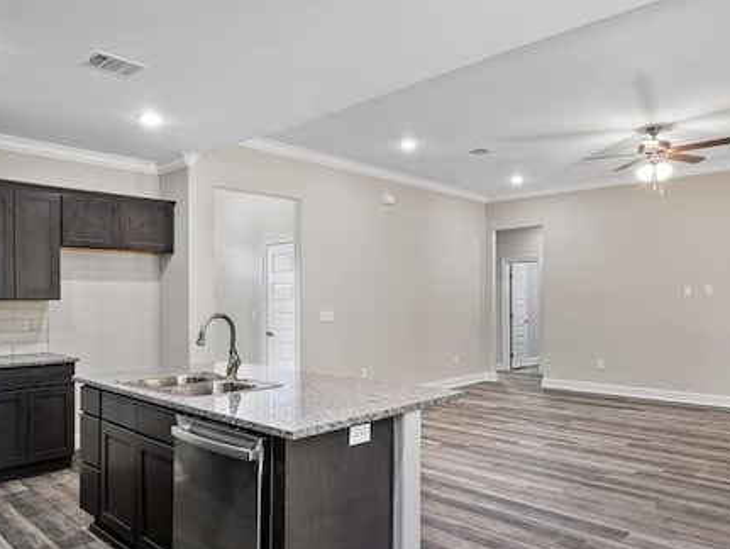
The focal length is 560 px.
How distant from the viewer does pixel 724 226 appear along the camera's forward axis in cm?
678

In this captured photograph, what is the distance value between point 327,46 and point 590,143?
12.3ft

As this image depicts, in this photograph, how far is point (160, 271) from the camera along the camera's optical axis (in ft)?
18.3

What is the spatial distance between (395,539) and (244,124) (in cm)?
319

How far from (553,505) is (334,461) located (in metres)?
2.17

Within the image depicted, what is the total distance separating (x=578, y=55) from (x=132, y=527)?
3.87m

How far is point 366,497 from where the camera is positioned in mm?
2307

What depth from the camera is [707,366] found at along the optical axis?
6.85 meters

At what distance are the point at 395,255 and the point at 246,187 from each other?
2.33m

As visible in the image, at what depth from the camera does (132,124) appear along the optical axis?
14.3 feet

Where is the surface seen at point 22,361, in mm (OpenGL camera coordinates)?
(-2654, -681, -4289)

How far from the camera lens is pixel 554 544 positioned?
10.1ft

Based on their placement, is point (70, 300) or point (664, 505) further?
point (70, 300)

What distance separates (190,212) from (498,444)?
359cm

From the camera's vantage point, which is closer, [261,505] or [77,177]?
[261,505]

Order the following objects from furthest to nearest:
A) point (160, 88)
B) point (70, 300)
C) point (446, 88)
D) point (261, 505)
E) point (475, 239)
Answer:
point (475, 239) → point (70, 300) → point (446, 88) → point (160, 88) → point (261, 505)

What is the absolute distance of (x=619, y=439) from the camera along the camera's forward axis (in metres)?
5.30

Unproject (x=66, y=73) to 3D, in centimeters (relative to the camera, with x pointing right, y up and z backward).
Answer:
(-178, 120, -339)

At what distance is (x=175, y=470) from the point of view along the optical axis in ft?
8.04

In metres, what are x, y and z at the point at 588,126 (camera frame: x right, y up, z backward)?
(2.06, 1.36, -5.23)

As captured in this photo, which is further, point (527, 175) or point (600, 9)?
point (527, 175)

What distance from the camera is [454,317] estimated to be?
822cm

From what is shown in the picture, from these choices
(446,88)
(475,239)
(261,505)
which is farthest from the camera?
(475,239)
